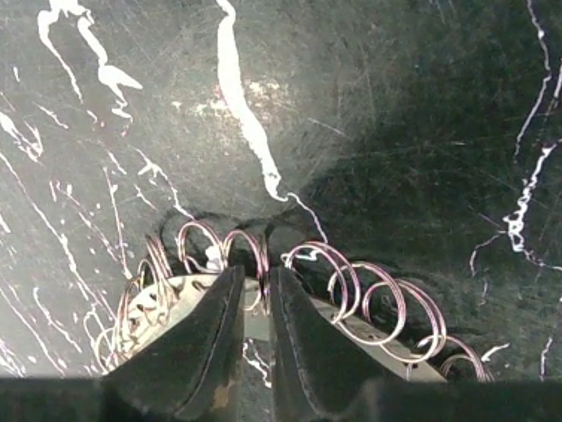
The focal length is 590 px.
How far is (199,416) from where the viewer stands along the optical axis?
0.247 ft

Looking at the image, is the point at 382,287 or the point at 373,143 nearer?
the point at 373,143

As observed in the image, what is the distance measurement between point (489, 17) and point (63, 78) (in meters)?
0.114

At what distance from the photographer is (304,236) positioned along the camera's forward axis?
15.7 cm

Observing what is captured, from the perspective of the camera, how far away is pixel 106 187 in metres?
0.183

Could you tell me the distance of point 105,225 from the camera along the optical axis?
19.6cm

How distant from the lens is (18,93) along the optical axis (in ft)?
0.572

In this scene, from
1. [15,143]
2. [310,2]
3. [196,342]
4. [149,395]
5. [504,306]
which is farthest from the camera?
[15,143]

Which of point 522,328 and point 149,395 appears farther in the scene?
point 522,328

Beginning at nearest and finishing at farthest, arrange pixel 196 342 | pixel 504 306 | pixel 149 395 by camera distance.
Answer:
pixel 149 395 < pixel 196 342 < pixel 504 306

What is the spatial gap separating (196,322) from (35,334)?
0.690 feet

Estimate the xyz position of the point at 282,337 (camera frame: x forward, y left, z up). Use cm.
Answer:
(10.3, 0.0, -2.2)

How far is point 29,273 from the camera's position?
245 mm

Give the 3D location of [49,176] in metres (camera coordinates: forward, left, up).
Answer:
(0.194, 0.078, 0.012)

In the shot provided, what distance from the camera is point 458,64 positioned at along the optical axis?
11.1 cm

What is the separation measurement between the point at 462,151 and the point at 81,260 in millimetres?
151

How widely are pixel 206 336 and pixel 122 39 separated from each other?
3.26 inches

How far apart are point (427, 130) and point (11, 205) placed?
163 mm

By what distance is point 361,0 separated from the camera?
0.111 meters

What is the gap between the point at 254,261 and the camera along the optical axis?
0.172 meters

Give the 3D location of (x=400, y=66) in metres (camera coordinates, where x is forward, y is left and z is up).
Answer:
(0.116, -0.024, 0.029)

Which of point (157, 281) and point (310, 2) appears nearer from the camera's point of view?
point (310, 2)

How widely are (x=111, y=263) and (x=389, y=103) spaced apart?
12.8 cm
